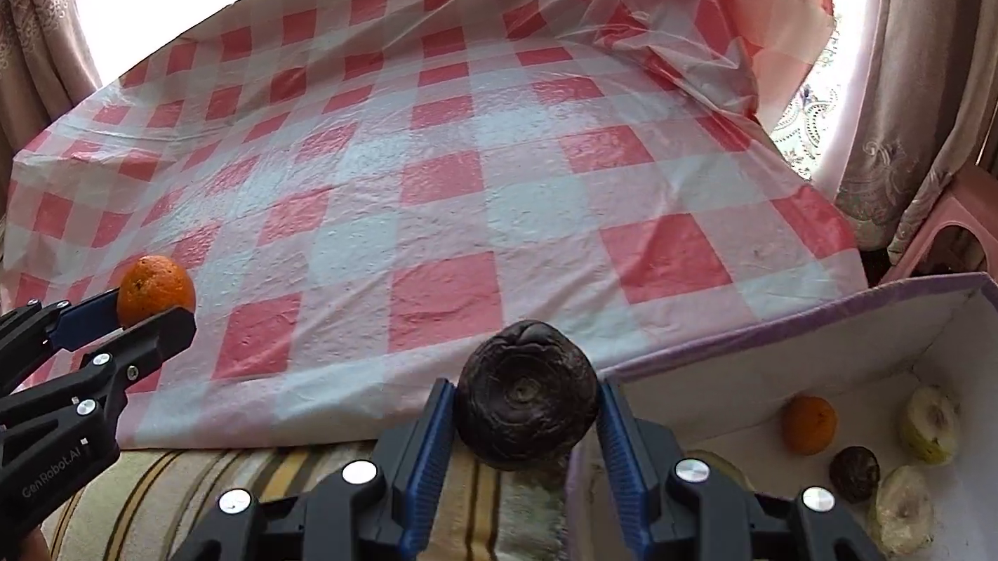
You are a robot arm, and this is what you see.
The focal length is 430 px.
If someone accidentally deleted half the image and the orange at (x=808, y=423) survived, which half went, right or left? Left.
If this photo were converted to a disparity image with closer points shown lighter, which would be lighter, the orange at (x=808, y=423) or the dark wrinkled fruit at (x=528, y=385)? The dark wrinkled fruit.
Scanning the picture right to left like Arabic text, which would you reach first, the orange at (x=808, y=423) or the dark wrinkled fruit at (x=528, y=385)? The orange.
